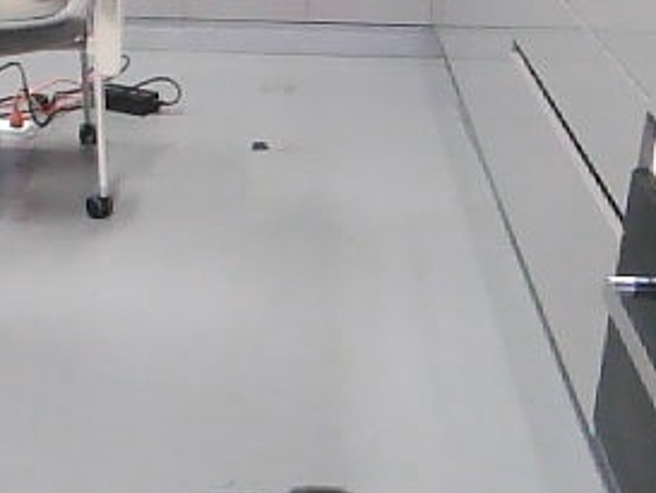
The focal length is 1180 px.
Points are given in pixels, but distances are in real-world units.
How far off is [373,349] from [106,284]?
55.2 cm

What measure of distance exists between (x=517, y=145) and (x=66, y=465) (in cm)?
116.9

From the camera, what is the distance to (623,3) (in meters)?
1.557

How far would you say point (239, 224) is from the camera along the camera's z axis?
8.416ft

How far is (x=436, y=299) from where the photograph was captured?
2271 millimetres

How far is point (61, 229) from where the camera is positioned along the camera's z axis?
2.514 meters

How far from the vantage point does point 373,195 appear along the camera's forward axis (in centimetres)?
276.4

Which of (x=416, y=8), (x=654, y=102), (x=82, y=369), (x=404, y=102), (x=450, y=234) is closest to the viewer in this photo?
(x=654, y=102)

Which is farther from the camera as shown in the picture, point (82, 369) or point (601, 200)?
point (82, 369)

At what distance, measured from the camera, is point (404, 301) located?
225.4 centimetres

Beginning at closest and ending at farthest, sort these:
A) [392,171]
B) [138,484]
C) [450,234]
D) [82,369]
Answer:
[138,484] → [82,369] → [450,234] → [392,171]

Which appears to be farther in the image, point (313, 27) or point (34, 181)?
point (313, 27)

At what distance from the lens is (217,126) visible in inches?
125.46

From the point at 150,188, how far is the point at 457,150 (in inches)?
32.27

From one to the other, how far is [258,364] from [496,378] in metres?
0.401

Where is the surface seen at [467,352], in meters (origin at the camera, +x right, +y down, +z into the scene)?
(0.243, 0.185, 2.081)

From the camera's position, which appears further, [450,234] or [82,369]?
[450,234]

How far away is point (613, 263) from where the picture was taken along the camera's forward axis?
1.647 metres

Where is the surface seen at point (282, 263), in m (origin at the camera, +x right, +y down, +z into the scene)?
(-0.092, 0.034, 2.397)

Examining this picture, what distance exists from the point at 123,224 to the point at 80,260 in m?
0.204

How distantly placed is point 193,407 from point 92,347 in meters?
0.273

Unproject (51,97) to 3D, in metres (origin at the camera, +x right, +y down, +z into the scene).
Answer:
(-0.769, -0.415, 3.301)

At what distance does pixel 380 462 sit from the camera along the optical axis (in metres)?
1.755
